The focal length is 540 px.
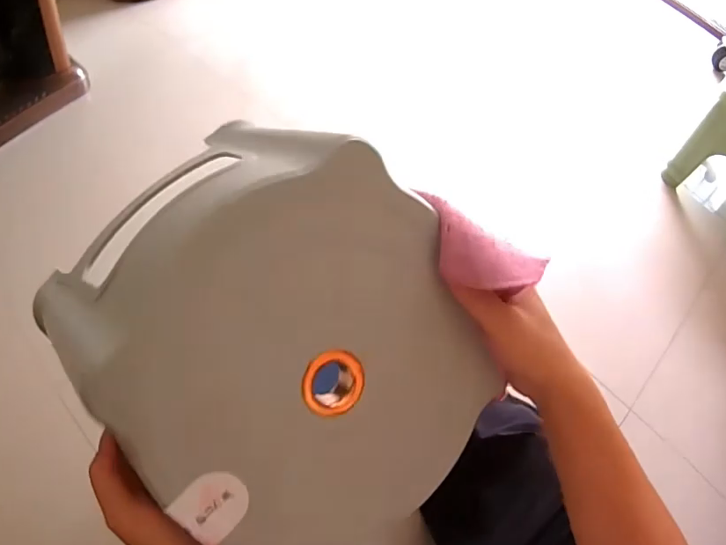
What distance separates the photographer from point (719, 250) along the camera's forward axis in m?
1.24

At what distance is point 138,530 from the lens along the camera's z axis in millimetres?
278

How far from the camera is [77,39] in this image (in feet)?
4.89

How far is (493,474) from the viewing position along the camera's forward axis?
0.64 metres

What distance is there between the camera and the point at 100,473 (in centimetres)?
28.0

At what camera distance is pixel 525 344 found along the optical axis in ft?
1.08

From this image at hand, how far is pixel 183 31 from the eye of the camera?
159.7 cm

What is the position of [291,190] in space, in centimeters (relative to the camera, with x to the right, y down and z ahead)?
(-3.9, -4.4, 29.0)

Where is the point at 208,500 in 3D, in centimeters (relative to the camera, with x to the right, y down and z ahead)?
(-8.8, 12.4, 27.4)

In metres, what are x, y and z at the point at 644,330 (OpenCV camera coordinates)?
(0.618, 0.120, 1.076)

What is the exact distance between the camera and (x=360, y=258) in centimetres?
31.0

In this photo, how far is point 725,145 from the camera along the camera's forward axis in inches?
46.36
